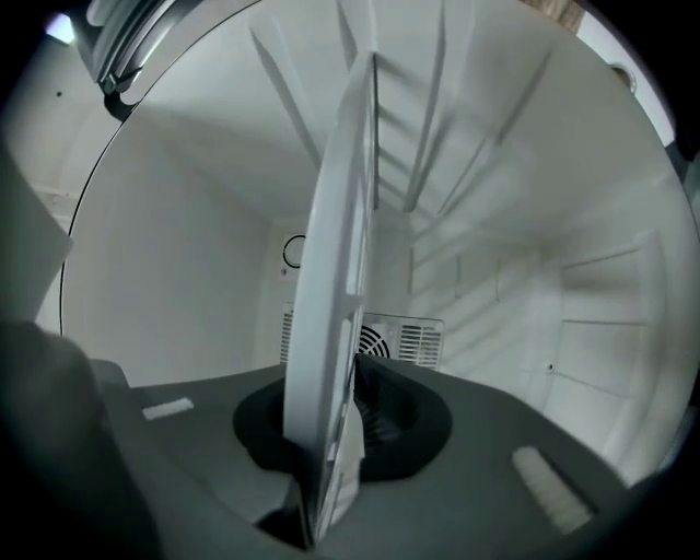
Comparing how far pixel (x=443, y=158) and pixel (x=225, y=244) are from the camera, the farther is pixel (x=225, y=244).
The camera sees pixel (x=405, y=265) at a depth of 19.3 cm.
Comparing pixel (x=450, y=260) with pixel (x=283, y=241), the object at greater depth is pixel (x=283, y=241).
